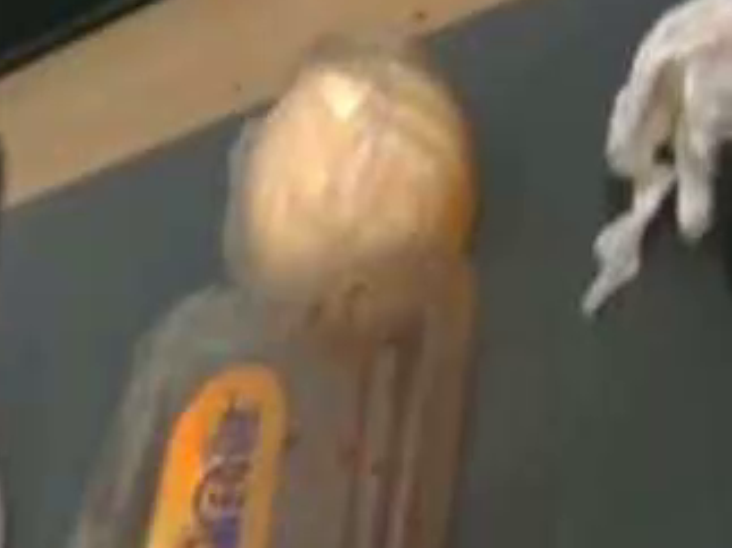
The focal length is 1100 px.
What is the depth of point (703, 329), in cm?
29.2
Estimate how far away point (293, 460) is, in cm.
27.6
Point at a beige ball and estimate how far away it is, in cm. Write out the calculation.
Position in the image: (359, 166)
Opposite edges: (241, 160), (475, 201)
Apparent span = √((475 - 241)² + (201 - 160)²) = 238 px
True span ≈ 7.6 cm
Depth = focal length · true span / apparent span = 1100 · 7.6 / 238 = 35.1 cm
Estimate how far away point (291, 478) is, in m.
0.27
